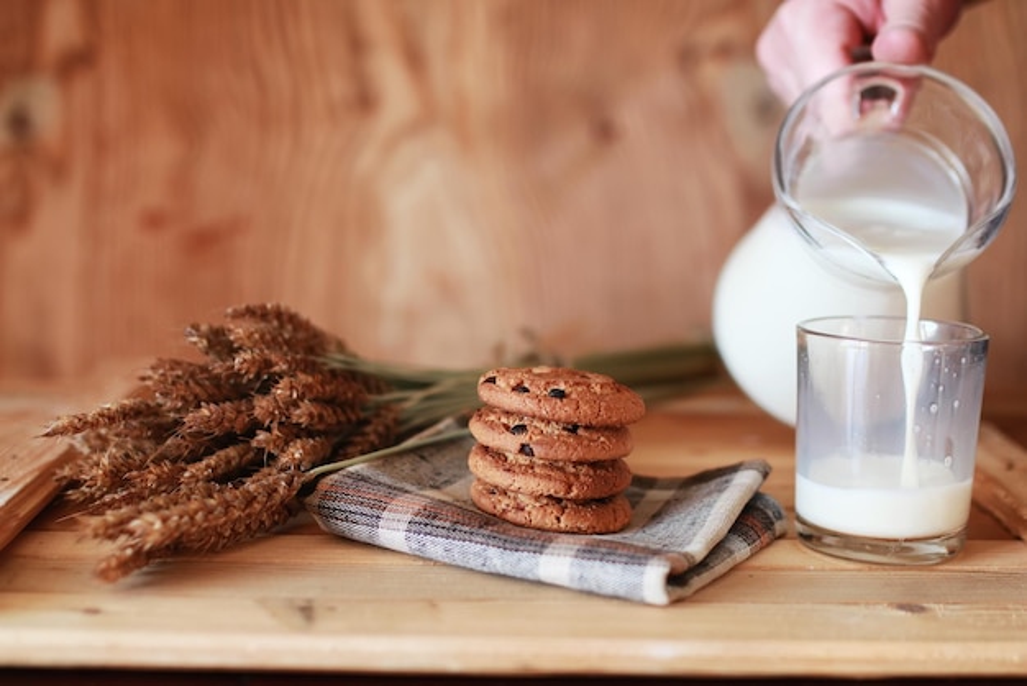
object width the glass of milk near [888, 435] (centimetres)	7
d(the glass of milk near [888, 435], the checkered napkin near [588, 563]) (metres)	0.13
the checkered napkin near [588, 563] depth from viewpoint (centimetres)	64
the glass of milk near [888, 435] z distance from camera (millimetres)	678
